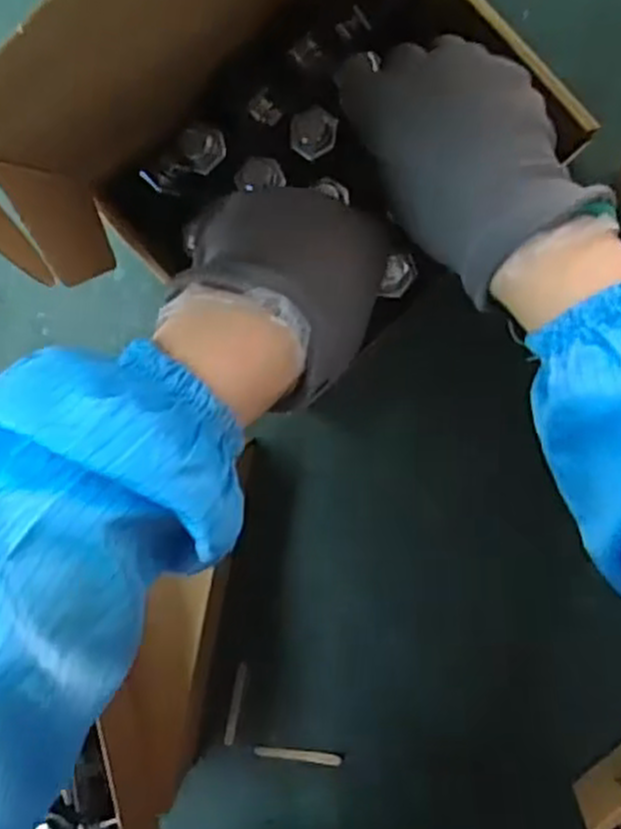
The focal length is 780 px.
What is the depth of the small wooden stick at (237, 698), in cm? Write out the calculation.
Endpoints: (244, 662), (227, 746)
Real size ≈ 5.3 cm
Apparent size = sqrt((244 - 227)^2 + (746 - 662)^2) = 86 px
Depth = focal length * real size / apparent size = 780 * 5.3 / 86 = 48.1 cm
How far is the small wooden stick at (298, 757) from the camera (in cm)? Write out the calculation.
Endpoints: (252, 750), (343, 761)
Real size ≈ 5.6 cm
Apparent size = sqrt((343 - 252)^2 + (761 - 750)^2) = 92 px
Depth = focal length * real size / apparent size = 780 * 5.6 / 92 = 47.5 cm
